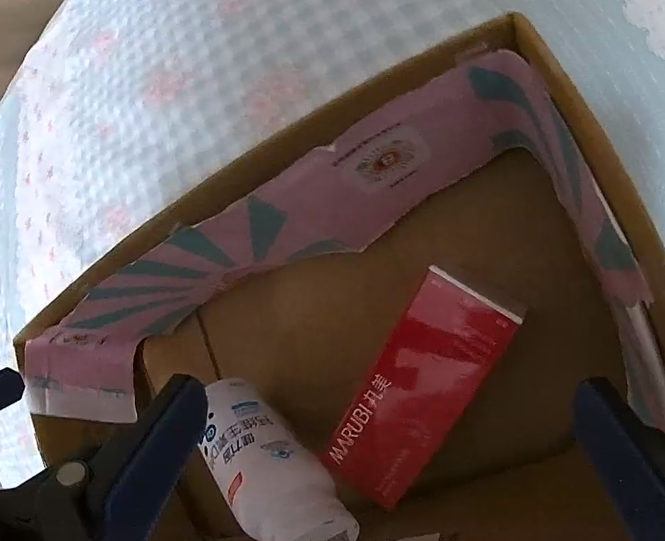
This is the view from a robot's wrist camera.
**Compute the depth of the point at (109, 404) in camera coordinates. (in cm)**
25.6 cm

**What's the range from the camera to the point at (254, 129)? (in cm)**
25.1 cm

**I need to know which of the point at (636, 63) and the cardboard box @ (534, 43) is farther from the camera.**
the point at (636, 63)

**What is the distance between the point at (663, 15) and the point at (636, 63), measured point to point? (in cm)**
3.7 cm

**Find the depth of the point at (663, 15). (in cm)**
14.0 cm

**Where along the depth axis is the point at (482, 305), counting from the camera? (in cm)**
14.8 cm

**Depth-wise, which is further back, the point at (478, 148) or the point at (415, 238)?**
the point at (415, 238)

